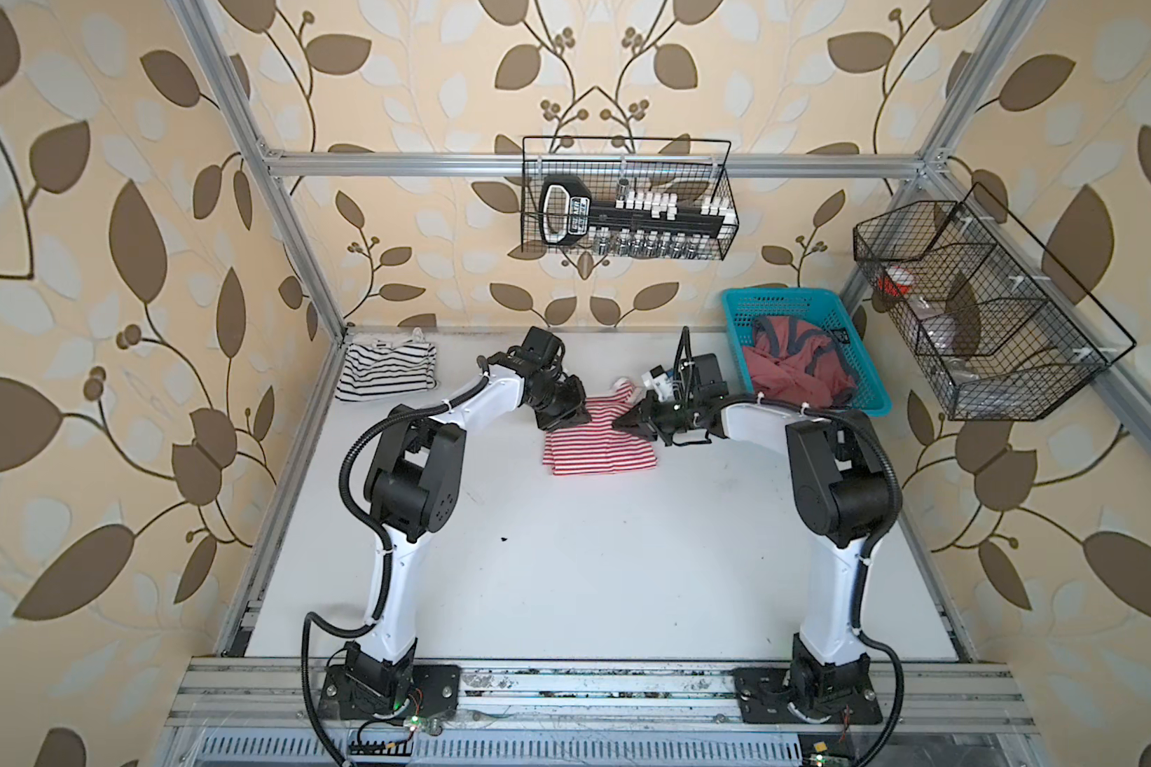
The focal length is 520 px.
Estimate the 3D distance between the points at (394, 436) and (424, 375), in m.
0.536
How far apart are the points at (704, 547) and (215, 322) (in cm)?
90.3
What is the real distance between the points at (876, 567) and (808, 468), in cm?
14.9
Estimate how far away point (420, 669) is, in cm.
77.0
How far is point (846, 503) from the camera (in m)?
0.552
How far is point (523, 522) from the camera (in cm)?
109.2
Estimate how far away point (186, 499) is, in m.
0.769
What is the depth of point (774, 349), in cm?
111.5
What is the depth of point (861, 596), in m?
0.593
